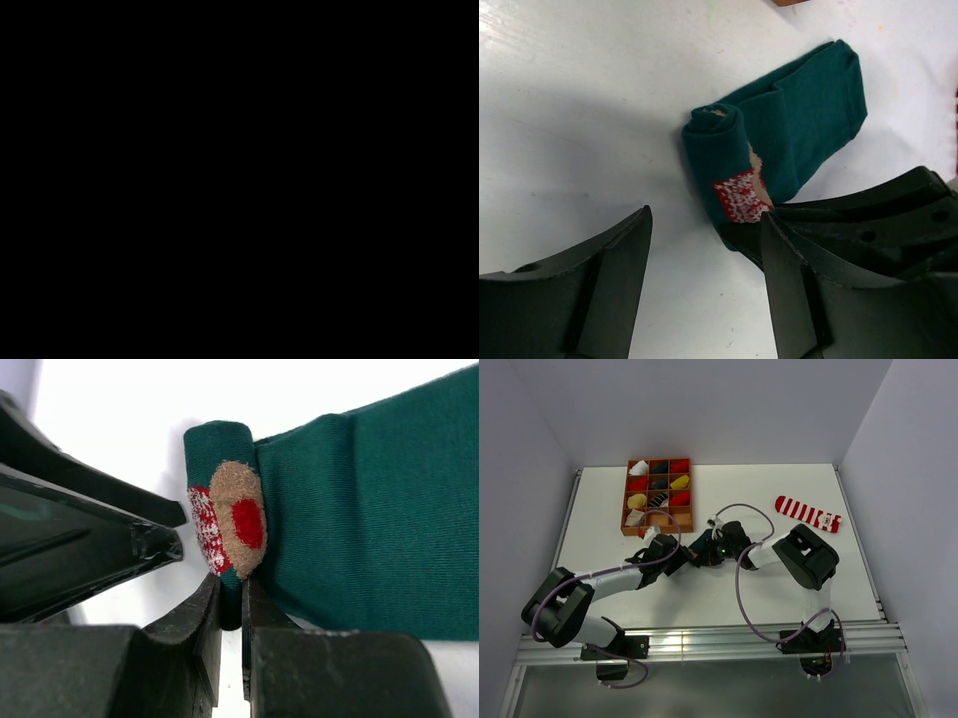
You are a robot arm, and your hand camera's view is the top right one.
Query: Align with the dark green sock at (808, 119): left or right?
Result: Right
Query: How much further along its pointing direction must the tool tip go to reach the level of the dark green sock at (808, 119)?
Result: 9.1cm
